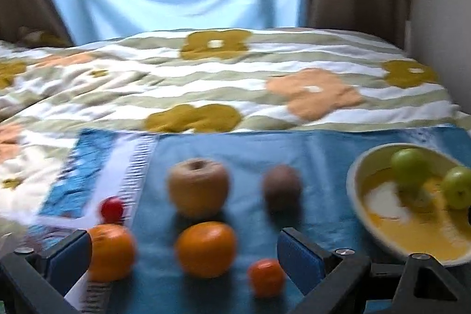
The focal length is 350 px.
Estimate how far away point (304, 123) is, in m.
0.844
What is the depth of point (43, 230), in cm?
39.2
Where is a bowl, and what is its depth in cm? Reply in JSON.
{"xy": [445, 227], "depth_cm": 31.5}
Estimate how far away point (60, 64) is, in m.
1.203
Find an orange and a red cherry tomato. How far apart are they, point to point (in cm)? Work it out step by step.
Orange: at (204, 248), depth ≈ 31.0 cm
Red cherry tomato: at (111, 208), depth ≈ 39.2 cm
Difference in the image plane ≈ 10.5 cm
Depth difference = 39.2 − 31.0 = 8.2 cm
Total distance = √(difference in the image plane² + depth difference²) = √(10.5² + 8.2²) = 13.3 cm
